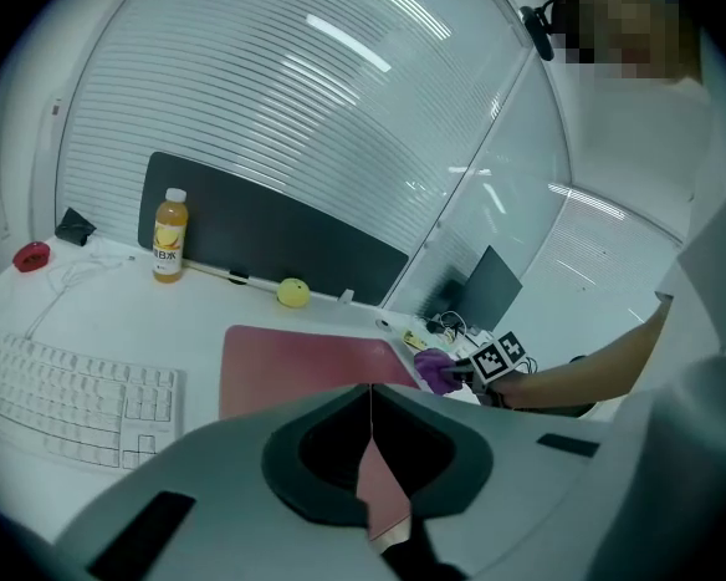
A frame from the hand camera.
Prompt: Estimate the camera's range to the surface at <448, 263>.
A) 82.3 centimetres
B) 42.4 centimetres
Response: A)

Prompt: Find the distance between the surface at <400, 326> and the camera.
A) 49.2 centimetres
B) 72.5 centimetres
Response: B)

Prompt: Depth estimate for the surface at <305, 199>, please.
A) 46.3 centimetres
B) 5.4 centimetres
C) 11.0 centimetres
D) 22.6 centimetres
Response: A)

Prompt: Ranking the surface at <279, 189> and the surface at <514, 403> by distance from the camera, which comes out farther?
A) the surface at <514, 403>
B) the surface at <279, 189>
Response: B)

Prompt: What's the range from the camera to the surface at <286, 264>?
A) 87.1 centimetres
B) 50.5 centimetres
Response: B)

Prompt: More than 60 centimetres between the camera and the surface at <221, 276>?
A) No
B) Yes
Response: A)

